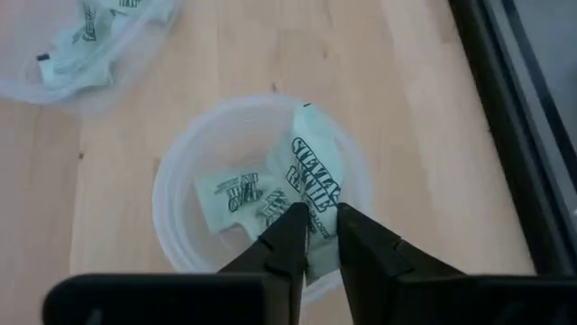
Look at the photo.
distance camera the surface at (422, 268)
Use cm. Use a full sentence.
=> In this image, the depth of the surface at (422, 268) is roughly 6.0 cm.
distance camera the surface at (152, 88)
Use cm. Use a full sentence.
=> In this image, the depth of the surface at (152, 88) is roughly 20.8 cm.
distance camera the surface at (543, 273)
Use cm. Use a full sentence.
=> In this image, the depth of the surface at (543, 273) is roughly 19.8 cm.
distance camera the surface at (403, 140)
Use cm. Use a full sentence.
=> In this image, the depth of the surface at (403, 140) is roughly 21.9 cm.
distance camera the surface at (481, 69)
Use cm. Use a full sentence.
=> In this image, the depth of the surface at (481, 69) is roughly 23.6 cm.
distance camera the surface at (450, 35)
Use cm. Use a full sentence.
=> In this image, the depth of the surface at (450, 35) is roughly 25.4 cm.
